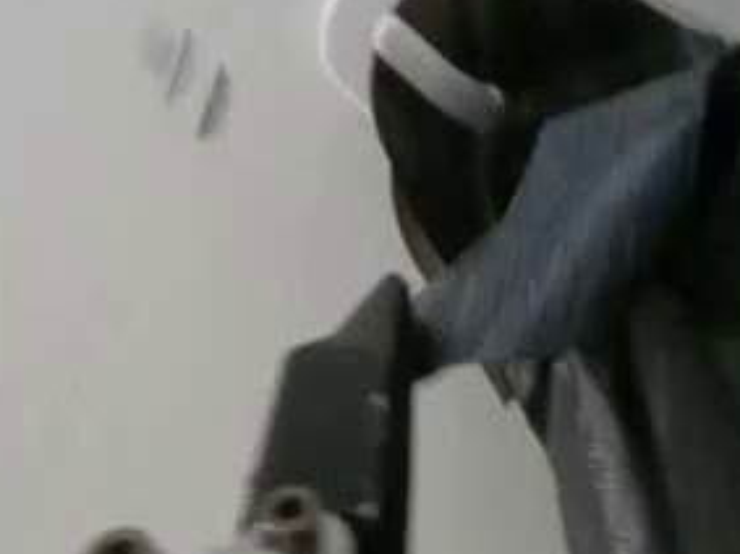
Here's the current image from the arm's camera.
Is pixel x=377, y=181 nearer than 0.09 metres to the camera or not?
No
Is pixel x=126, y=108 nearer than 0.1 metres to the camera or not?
No
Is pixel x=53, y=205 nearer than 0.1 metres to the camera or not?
No
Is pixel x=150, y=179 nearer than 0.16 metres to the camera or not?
No
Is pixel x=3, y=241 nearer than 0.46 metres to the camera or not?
Yes
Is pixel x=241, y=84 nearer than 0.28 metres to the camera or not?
Yes
